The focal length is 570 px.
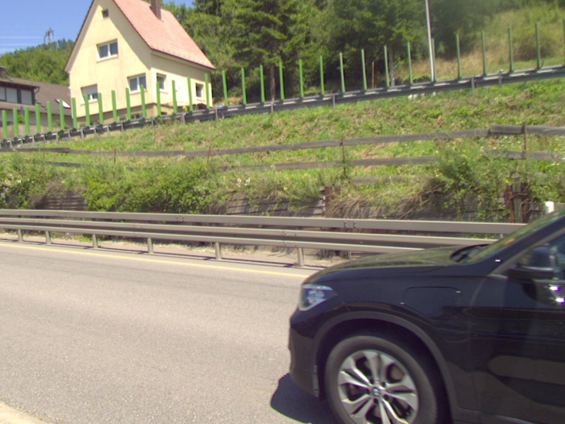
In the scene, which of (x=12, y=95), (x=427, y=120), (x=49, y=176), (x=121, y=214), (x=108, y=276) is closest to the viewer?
(x=108, y=276)

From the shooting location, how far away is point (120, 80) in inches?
1465

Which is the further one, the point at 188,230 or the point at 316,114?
the point at 316,114

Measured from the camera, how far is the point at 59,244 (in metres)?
15.3

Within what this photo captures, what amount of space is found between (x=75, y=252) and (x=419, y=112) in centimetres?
1024

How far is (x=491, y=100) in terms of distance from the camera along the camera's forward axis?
1639 centimetres

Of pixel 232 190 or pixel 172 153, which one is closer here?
pixel 232 190

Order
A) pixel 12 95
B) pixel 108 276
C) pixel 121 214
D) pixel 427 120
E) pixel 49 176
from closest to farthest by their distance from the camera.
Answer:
pixel 108 276 → pixel 121 214 → pixel 427 120 → pixel 49 176 → pixel 12 95

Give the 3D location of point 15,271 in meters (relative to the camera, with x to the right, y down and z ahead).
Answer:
(-5.01, 1.09, 10.11)

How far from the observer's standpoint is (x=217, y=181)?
563 inches

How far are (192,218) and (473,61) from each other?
3611cm

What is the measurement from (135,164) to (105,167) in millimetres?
1547

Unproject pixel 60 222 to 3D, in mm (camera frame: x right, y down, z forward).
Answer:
(-5782, 286, 14170)

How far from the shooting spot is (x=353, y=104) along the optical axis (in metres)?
18.1

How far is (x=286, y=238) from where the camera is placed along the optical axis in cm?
1073

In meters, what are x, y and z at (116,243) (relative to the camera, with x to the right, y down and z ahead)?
(-4.62, 0.86, 15.45)

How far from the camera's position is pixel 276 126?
17806 mm

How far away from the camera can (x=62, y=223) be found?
17.2 m

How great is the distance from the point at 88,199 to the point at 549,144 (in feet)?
38.1

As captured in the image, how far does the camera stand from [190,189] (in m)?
14.4

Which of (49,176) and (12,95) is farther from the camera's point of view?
(12,95)

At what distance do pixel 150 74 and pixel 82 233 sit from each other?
2468cm

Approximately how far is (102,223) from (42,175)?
10.3ft
